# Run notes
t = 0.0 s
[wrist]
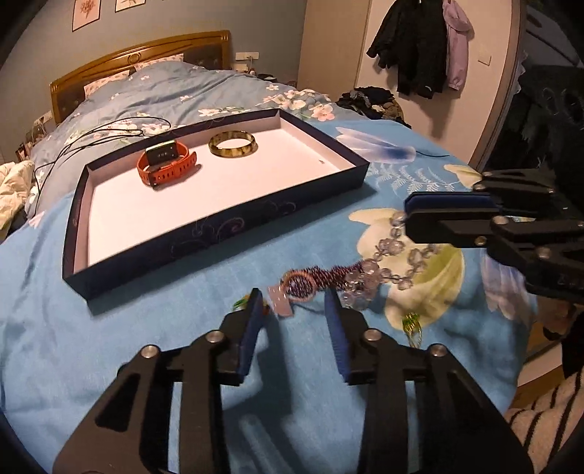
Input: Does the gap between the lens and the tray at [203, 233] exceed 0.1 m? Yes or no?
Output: Yes.
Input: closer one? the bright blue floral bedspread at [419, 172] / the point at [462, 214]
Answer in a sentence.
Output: When the bright blue floral bedspread at [419, 172] and the point at [462, 214] are compared by distance to the camera, the closer is the point at [462, 214].
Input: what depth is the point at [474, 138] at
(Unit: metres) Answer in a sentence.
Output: The point at [474, 138] lies at roughly 1.010 m from the camera.
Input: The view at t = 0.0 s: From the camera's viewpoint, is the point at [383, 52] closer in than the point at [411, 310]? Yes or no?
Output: No.
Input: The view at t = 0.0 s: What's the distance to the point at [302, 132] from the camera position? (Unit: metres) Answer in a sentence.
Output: The point at [302, 132] lies at roughly 0.293 m from the camera.
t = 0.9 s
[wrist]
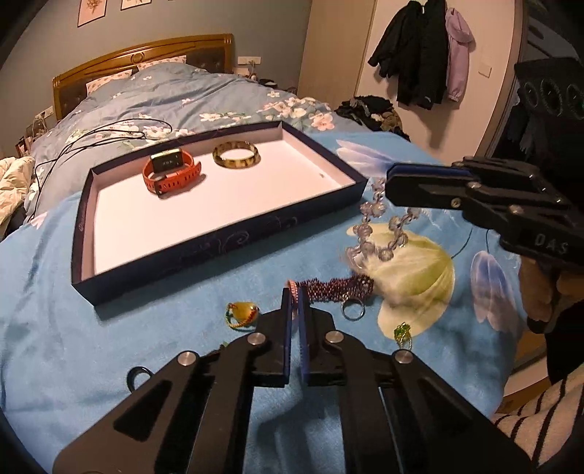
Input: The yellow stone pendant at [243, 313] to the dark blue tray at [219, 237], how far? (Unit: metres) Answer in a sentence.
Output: A string stretched from the yellow stone pendant at [243, 313] to the dark blue tray at [219, 237] would measure 0.060 m.
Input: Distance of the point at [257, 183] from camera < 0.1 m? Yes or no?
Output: No.
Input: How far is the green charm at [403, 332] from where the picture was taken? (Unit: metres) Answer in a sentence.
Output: Along the camera's viewing axis, the green charm at [403, 332] is 0.147 m out.
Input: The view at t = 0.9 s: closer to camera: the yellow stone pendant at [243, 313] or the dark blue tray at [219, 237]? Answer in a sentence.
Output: Comparing the yellow stone pendant at [243, 313] and the dark blue tray at [219, 237], the smaller distance from the camera belongs to the yellow stone pendant.
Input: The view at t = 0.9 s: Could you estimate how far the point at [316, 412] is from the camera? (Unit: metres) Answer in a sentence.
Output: The depth of the point at [316, 412] is 0.105 m.
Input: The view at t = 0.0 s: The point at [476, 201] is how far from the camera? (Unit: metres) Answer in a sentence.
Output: The point at [476, 201] is at a depth of 0.085 m.
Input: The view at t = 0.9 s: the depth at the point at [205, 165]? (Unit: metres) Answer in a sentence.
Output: Relative to the camera, the point at [205, 165] sits at a depth of 0.263 m.
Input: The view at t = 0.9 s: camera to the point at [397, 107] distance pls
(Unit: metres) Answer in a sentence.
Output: In camera coordinates, the point at [397, 107] has a depth of 1.424 m.
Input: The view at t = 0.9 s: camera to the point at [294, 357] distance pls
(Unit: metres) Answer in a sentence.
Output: The z-distance from the camera to the point at [294, 357] is 0.130 m.
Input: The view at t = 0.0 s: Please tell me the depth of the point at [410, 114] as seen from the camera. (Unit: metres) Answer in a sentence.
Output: The photo places the point at [410, 114] at a depth of 1.352 m.
